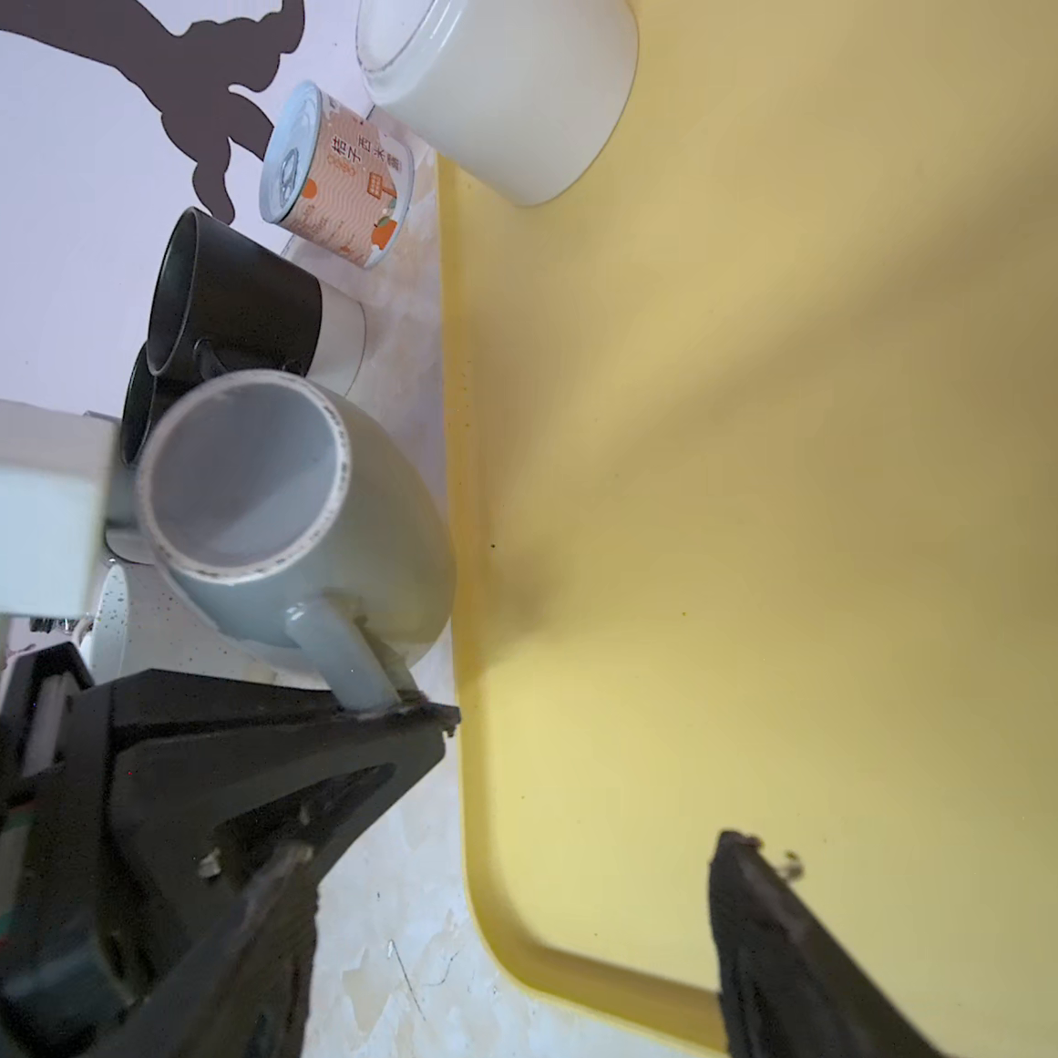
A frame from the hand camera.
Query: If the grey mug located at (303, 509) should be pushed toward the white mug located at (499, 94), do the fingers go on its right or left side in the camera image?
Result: left
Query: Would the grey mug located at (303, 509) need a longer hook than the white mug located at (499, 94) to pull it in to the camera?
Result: no
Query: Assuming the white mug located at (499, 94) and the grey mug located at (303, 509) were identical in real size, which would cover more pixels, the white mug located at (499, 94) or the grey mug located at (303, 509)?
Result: the grey mug
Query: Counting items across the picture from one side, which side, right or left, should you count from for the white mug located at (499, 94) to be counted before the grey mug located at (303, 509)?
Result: right
